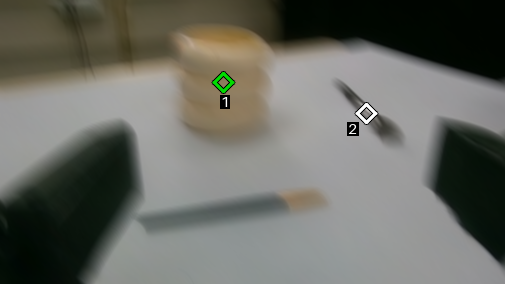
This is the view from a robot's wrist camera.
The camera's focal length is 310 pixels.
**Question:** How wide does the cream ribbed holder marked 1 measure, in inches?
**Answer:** 3.7

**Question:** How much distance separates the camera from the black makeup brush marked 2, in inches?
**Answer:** 15.7

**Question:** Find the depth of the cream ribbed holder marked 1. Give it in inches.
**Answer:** 12.2

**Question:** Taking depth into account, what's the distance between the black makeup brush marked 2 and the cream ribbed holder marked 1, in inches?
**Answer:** 7.9

